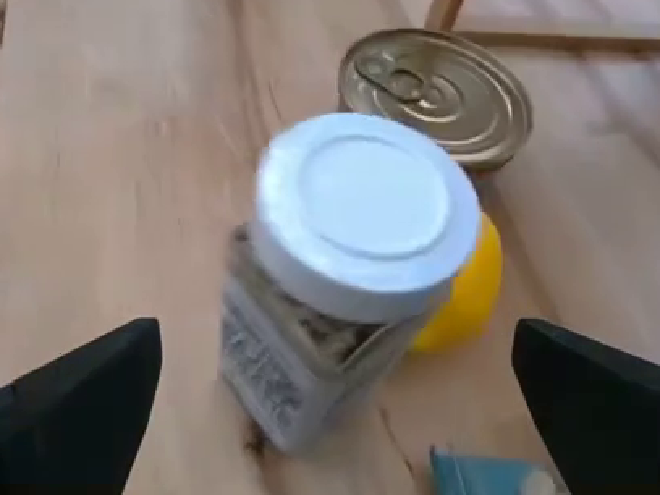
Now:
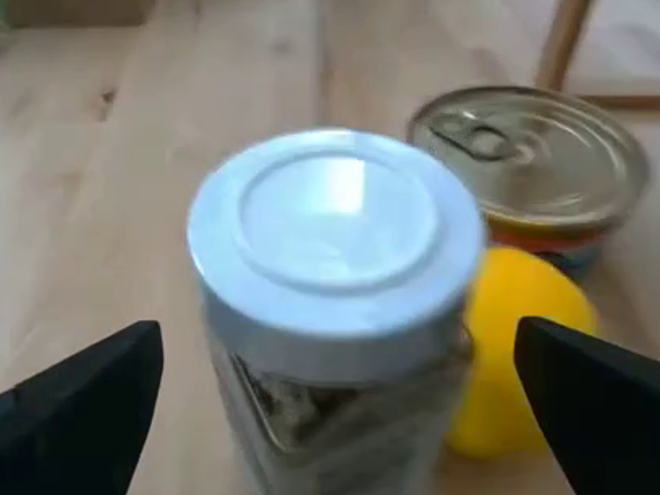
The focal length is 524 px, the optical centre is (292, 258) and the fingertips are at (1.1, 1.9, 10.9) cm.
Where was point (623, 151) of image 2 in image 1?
[512, 96]
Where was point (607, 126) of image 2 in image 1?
[501, 73]
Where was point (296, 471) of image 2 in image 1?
[330, 384]
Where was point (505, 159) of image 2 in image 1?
[421, 101]
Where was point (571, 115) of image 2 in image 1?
[473, 61]
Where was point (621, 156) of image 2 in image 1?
[511, 100]
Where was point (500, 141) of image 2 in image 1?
[416, 84]
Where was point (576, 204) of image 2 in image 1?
[475, 143]
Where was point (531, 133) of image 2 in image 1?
[441, 77]
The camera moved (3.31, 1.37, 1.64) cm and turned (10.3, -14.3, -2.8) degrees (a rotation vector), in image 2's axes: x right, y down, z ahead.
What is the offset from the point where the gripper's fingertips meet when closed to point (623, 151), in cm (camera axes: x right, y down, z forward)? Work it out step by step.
Same point in image 1: (512, 96)
Lens distortion: small
Corrected for the turn = (512, 96) rotated by (-10.3, 14.3, 2.8) degrees = (681, 194)
Disparity in x = 681 − 623 = 58 px
Pixels from centre = 681 − 292 = 389 px
Depth = (focal length × move right − pixels from centre × move ahead) ÷ disparity = (524 × 3.31 − 389 × 1.64) ÷ 58 = (1734.44 − 637.96) ÷ 58 = 1096.48 ÷ 58 = 18.9 cm
Right of the camera = (x − centre x) × depth ÷ focal length = (623 − 292) × 18.9 ÷ 524 = 11.9 cm
Down from the camera = (y − centre y) × depth ÷ focal length = (151 − 258) × 18.9 ÷ 524 = -3.9 cm
From the fingertips = (right, down, depth) − fingertips = (11.9, -3.9, 18.9) − (1.1, 1.9, 10.9) = (10.8, -5.8, 8.0) cm
Would closing now pinch that exact spot? no
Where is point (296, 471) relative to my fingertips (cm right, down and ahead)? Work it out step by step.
Same point in image 1: (330, 384)
Lens distortion: small
Corrected for the turn = (330, 384) rotated by (-10.3, 14.3, 2.8) degrees = (465, 505)
Disparity in x = 465 − 296 = 169 px
Pixels from centre = 465 − 292 = 173 px
Depth = (focal length × move right − pixels from centre × move ahead) ÷ disparity = (524 × 3.31 − 173 × 1.64) ÷ 169 = (1734.44 − 283.72) ÷ 169 = 1450.72 ÷ 169 = 8.6 cm
Right of the camera = (x − centre x) × depth ÷ focal length = (296 − 292) × 8.6 ÷ 524 = 0.1 cm
Down from the camera = (y − centre y) × depth ÷ focal length = (471 − 258) × 8.6 ÷ 524 = 3.5 cm
From the fingertips = (right, down, depth) − fingertips = (0.1, 3.5, 8.6) − (1.1, 1.9, 10.9) = (-1.0, 1.6, -2.3) cm
Would closing now pinch that exact spot? maybe
